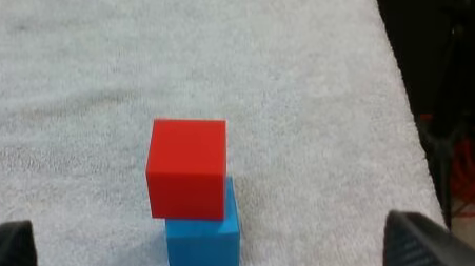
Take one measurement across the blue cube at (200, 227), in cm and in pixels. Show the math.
Real size ≈ 3.7 cm
Endpoints: (166, 230), (239, 224)
Size in the image = √((239 − 166)² + (230 − 224)²) = 73 px
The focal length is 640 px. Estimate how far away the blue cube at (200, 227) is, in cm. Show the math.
Depth = focal length × real size / size in the image = 640 × 3.7 / 73 = 32.4 cm
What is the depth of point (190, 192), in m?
0.313
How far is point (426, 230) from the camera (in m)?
0.102
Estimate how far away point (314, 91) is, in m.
0.449
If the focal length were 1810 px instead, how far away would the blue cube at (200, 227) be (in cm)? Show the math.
Depth = focal length × real size / size in the image = 1810 × 3.7 / 73 = 91.7 cm
